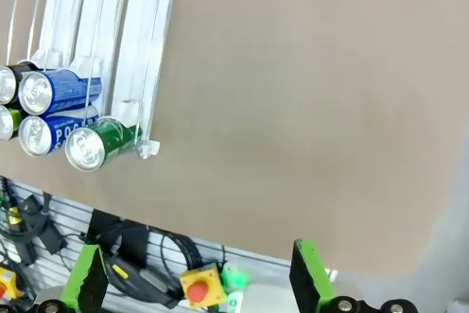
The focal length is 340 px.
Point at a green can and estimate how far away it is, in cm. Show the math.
Location: (93, 144)
Opposite edges: (92, 124), (109, 158)
Span in pixels = sqrt((109 - 92)^2 + (158 - 124)^2) = 38 px
Actual span: about 4.4 cm
Depth = focal length * actual span / span in pixels = 340 * 4.4 / 38 = 39.4 cm
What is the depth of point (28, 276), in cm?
80.1
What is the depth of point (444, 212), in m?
1.300
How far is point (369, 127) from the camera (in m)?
0.452
